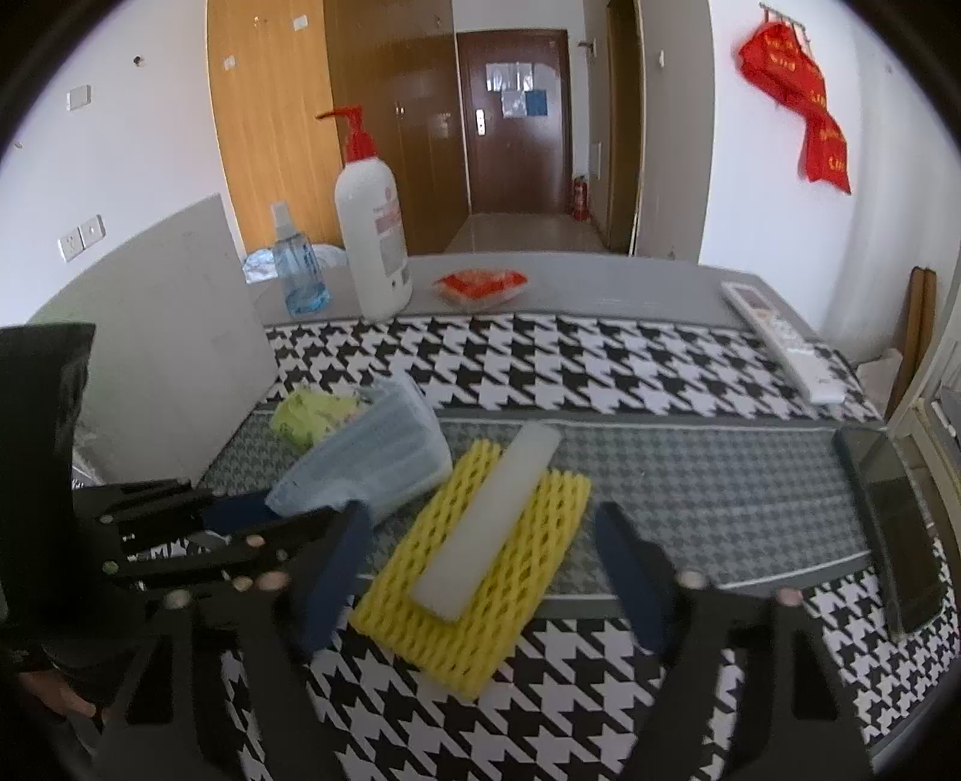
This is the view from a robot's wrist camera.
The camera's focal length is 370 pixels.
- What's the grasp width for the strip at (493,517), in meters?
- 0.022 m
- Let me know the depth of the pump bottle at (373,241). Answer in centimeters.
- 27.0 cm
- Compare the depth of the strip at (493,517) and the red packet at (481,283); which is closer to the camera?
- the strip
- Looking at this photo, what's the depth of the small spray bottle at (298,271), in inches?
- 12.9 in
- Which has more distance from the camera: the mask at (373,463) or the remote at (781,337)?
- the remote
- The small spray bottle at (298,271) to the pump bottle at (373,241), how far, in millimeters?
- 115 mm
